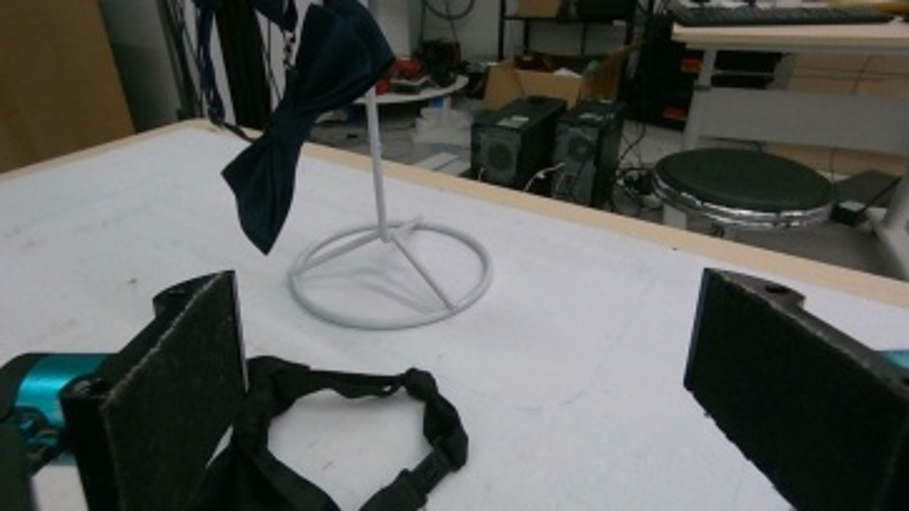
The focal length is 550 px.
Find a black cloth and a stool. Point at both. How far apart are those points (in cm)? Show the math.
Black cloth: at (344, 58), depth ≈ 22.8 cm
Stool: at (749, 189), depth ≈ 102.2 cm
Offset across the image ≈ 67.7 cm
Depth offset = 102.2 - 22.8 = 79.4 cm
Total distance = sqrt(offset across the image^2 + depth offset^2) = sqrt(67.7^2 + 79.4^2) = 104.3 cm
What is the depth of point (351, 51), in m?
0.227
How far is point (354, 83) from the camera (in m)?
0.233
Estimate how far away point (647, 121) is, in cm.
270.7
